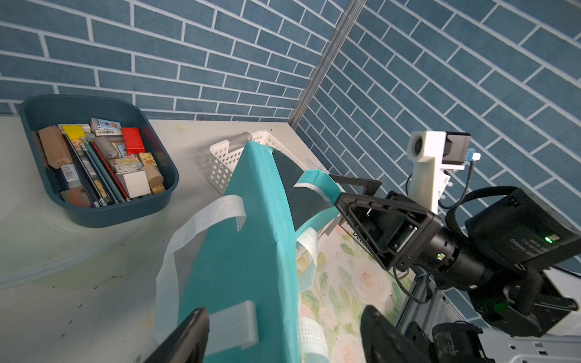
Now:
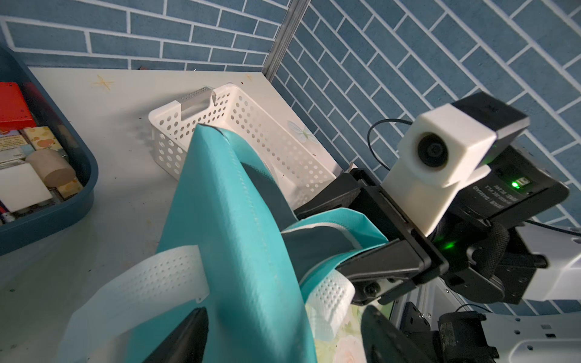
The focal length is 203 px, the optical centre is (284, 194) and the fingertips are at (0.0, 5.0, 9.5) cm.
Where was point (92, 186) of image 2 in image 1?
[175, 187]
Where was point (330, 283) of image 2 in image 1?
[310, 231]
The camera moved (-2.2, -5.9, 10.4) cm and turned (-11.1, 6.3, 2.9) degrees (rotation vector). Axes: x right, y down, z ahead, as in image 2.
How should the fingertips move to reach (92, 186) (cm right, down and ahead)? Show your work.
Same point in image 1: (175, 187)
Lens distortion: small
Without the rotation = (175, 187) rotated by (11.1, -6.3, -2.9) degrees = (140, 152)
Disparity in x = 140 − 92 = 48 px
Pixels from centre = 140 − 284 = -144 px
Depth = (focal length × move right − pixels from centre × move ahead) ÷ disparity = (203 × (-2.2) − (-144) × 10.4) ÷ 48 = (-446.6 − (-1497.6)) ÷ 48 = 1051 ÷ 48 = 21.9 cm
Right of the camera = (x − centre x) × depth ÷ focal length = (92 − 284) × 21.9 ÷ 203 = -20.7 cm
Down from the camera = (y − centre y) × depth ÷ focal length = (186 − 194) × 21.9 ÷ 203 = -0.9 cm
From the fingertips = (right, down, depth) − fingertips = (-20.7, -0.9, 21.9) − (0.0, 5.0, 9.5) = (-20.7, -5.9, 12.4) cm
Between the fingers? no
